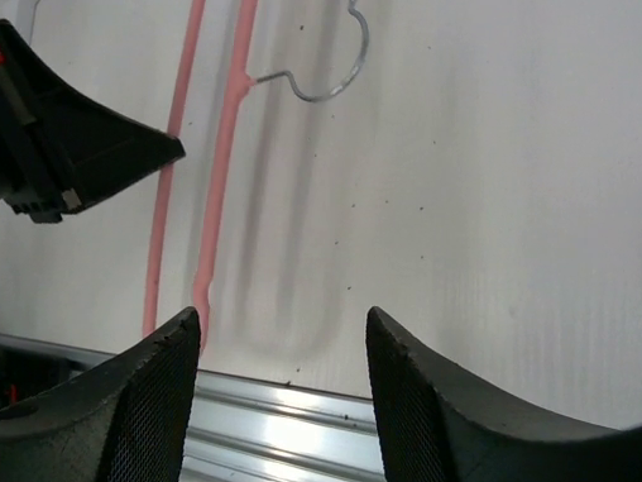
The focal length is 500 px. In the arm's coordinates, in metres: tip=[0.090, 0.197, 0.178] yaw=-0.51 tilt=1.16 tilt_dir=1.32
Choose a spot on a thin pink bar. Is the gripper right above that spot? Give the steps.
Thin pink bar: at (239, 82)
Going straight down, the gripper lands at: (434, 339)
Error right in the picture ~ -0.143 m
Error up in the picture ~ 0.208 m
Picture right, in the arm's axes = (cos(yaw), sin(yaw)) = (cos(-0.51), sin(-0.51)) = (0.873, -0.488)
Picture up, in the arm's axes = (-sin(yaw), cos(yaw)) = (0.488, 0.873)
Move = error right * picture right + error up * picture up = -0.143 * (0.873, -0.488) + 0.208 * (0.488, 0.873) = (-0.023, 0.251) m
Target = tip + move = (0.090, 0.197) + (-0.023, 0.251) = (0.067, 0.448) m
Distance to move = sqrt((-0.023)**2 + 0.251**2) = 0.252 m
Lined up (within 0.02 m)? 0.252 >= 0.02, so no
